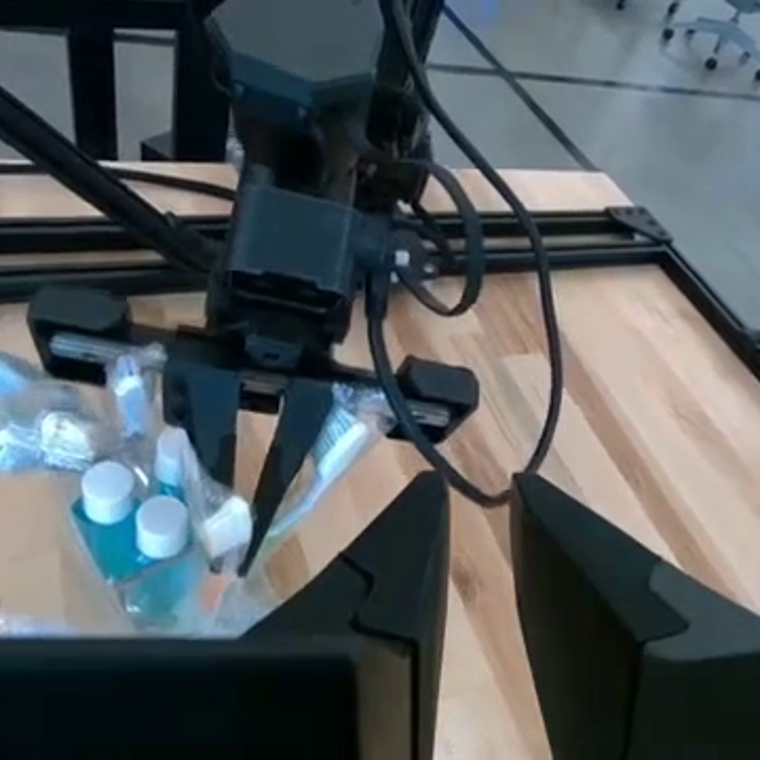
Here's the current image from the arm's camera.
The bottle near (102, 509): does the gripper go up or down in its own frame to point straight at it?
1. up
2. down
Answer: 2. down
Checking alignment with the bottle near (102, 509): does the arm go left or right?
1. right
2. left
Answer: 2. left
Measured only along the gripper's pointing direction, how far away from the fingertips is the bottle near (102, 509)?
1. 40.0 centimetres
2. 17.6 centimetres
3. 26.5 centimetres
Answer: 2. 17.6 centimetres
